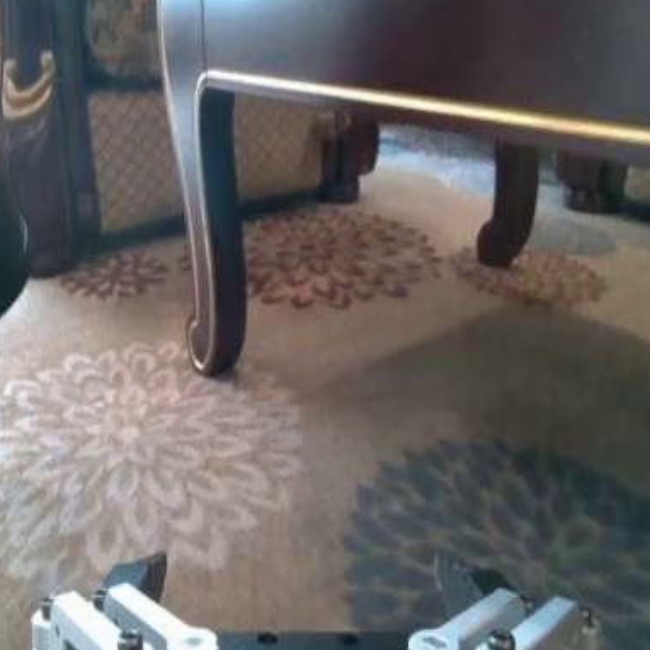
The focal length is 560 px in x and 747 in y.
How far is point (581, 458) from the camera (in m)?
0.67
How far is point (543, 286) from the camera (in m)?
1.09
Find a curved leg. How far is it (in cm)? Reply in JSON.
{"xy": [502, 239], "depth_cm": 116.6}
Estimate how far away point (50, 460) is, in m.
0.67
